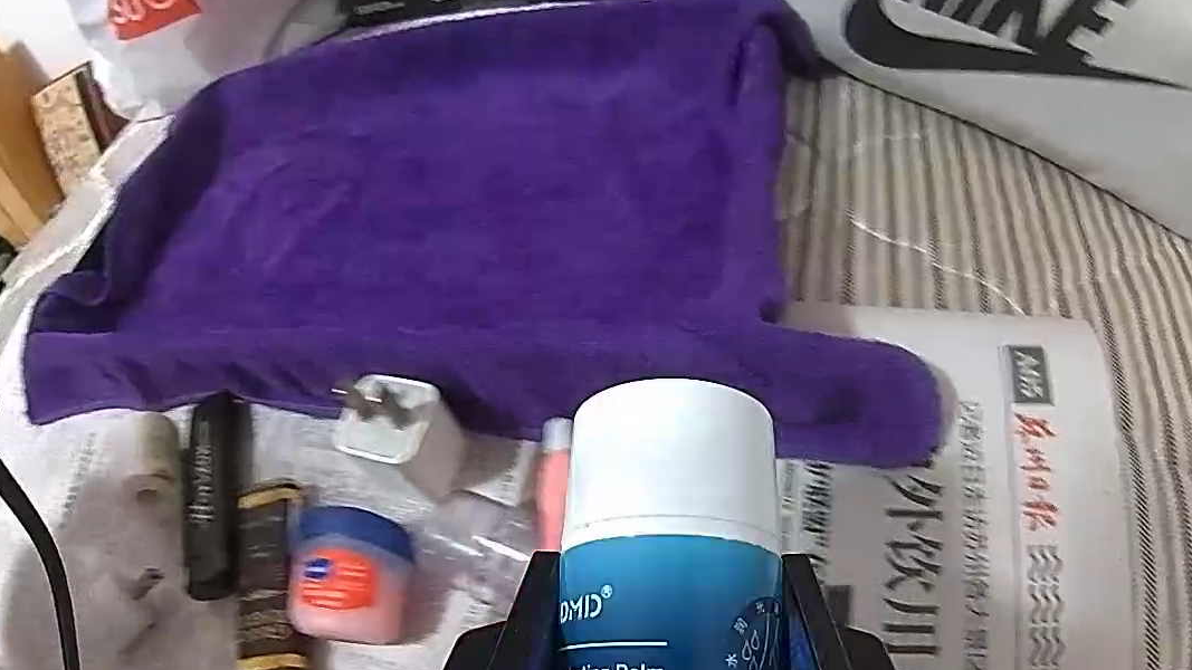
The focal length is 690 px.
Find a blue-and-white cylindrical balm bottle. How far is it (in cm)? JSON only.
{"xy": [669, 622], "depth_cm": 9.0}
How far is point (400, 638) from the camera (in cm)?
17.3
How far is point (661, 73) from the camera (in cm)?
28.9
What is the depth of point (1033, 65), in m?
0.216
